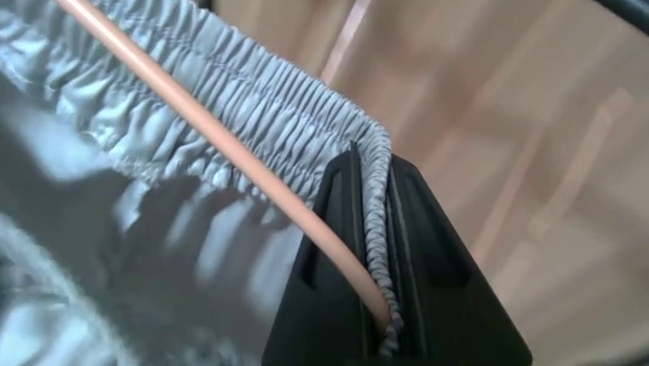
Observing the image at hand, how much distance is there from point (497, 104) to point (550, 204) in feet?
0.690

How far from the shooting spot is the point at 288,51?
0.824m

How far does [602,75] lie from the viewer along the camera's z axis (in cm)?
54.3

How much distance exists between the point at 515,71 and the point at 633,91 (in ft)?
0.529

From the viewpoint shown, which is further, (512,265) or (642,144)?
(512,265)

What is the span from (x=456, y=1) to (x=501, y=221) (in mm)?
419

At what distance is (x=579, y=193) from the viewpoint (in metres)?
0.649

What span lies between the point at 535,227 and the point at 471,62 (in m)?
0.339

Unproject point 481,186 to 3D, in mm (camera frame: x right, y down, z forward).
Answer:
(305, 7, 746)

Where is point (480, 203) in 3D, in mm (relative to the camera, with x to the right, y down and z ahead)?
(311, 41, 767)

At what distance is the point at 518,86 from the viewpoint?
2.018 ft

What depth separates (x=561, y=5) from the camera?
0.527 metres

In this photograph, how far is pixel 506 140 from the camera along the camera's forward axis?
67.4 centimetres

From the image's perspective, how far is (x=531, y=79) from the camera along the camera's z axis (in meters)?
0.598

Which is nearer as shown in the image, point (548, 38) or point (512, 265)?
point (548, 38)

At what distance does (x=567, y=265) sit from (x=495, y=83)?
0.378 metres

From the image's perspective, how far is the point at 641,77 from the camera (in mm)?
519

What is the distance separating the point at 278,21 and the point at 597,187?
65.4cm

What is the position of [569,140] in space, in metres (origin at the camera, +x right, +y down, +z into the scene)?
(0.398, -0.068, 0.615)

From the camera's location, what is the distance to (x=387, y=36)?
2.247ft
